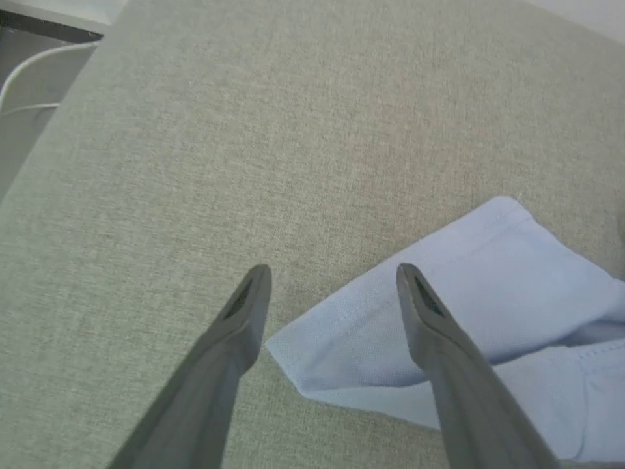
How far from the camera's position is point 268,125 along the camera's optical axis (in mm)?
185

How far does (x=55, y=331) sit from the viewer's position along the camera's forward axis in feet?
0.490

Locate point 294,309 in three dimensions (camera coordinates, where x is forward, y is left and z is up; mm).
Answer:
(152, 8, -35)

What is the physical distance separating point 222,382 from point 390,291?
0.093m

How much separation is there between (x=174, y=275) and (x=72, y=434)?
0.242ft

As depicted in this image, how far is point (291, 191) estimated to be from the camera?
17.0 centimetres

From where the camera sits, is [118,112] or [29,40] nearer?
[118,112]

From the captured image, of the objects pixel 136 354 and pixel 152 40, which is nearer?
pixel 136 354

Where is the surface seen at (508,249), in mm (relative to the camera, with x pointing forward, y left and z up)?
(152, -98, -8)

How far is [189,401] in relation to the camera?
0.062m

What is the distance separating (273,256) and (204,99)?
10.4cm

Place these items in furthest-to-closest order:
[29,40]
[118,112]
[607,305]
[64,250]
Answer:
1. [29,40]
2. [118,112]
3. [64,250]
4. [607,305]

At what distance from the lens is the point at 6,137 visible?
590 millimetres

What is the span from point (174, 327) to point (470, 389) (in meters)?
0.127

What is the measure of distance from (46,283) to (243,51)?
0.549 feet

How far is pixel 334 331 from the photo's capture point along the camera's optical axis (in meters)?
0.142

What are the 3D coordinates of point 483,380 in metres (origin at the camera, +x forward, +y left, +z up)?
(0.062, -0.034, -0.030)

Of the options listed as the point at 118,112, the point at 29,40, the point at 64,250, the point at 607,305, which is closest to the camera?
the point at 607,305

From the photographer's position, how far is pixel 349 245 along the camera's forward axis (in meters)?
0.162

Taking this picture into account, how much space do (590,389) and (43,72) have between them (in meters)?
0.903

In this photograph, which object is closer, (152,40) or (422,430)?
(422,430)

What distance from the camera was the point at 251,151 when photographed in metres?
0.178

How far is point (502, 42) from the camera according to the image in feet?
0.764
